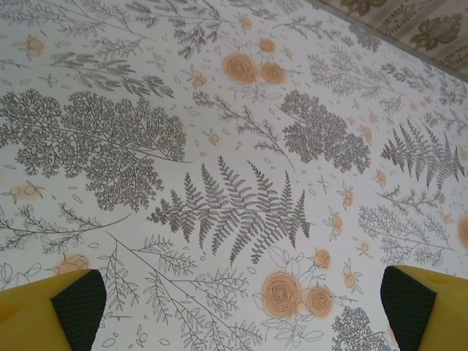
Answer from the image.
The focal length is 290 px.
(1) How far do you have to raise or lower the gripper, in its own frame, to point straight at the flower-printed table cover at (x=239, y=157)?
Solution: down 0.036 metres
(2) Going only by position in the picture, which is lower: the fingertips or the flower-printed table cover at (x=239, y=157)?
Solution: the fingertips
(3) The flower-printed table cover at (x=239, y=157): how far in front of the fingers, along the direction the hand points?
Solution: 0.196 metres
